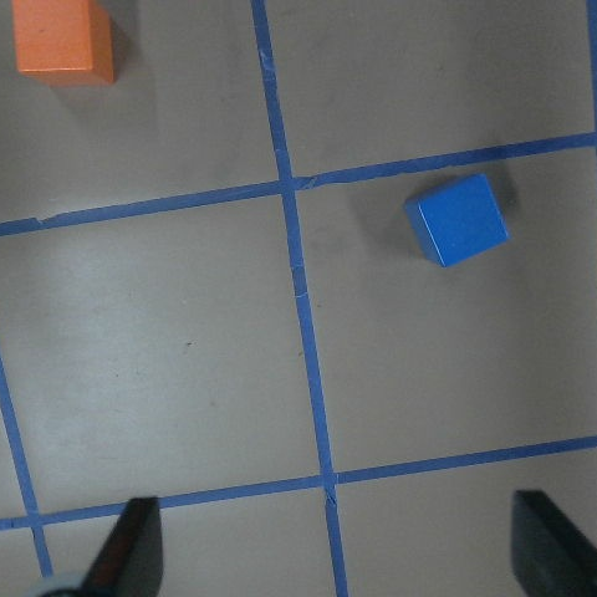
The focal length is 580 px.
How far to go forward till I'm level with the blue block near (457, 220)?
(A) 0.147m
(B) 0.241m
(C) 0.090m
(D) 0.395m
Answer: (B)
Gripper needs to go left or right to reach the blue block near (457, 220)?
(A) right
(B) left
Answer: (A)
